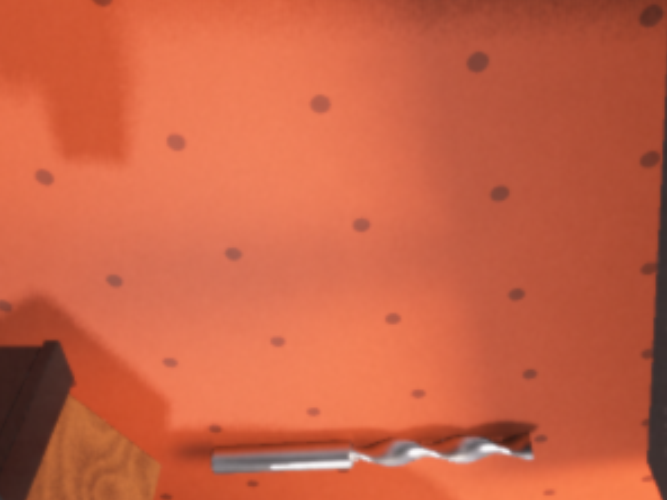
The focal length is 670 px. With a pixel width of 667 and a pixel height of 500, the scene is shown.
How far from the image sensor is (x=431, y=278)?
0.134 m

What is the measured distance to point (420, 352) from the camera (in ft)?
0.486

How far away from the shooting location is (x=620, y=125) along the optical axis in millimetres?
112

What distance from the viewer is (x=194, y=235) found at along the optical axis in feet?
0.420

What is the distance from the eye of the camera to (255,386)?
15.6 centimetres

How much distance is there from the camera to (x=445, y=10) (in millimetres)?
100

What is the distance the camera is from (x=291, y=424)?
166 millimetres

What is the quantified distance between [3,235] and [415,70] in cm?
8.4

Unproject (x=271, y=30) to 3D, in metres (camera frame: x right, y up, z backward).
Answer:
(-0.009, 0.034, -0.103)

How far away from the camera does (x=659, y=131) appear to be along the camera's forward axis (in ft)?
0.369

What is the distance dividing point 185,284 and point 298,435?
5.6 centimetres

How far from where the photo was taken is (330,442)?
0.167m

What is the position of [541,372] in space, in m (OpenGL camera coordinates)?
(0.048, -0.028, -0.152)

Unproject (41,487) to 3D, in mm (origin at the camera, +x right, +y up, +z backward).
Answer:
(-62, -50, -140)
